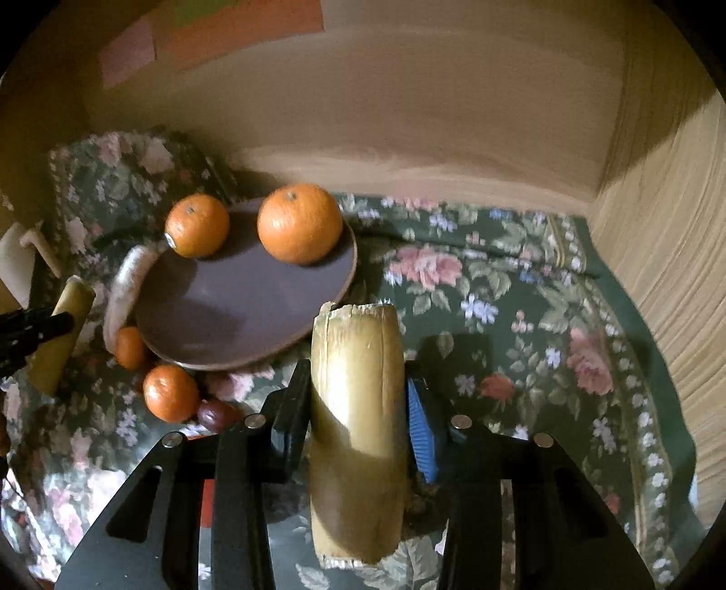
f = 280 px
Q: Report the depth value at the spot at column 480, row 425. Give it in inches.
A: 3 in
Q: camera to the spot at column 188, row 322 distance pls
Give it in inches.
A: 8 in
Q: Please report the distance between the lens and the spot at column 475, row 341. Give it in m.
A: 0.18 m
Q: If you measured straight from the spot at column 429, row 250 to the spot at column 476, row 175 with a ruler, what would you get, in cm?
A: 11 cm
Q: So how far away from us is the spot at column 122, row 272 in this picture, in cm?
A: 18 cm
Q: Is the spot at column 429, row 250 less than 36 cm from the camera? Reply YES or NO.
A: YES
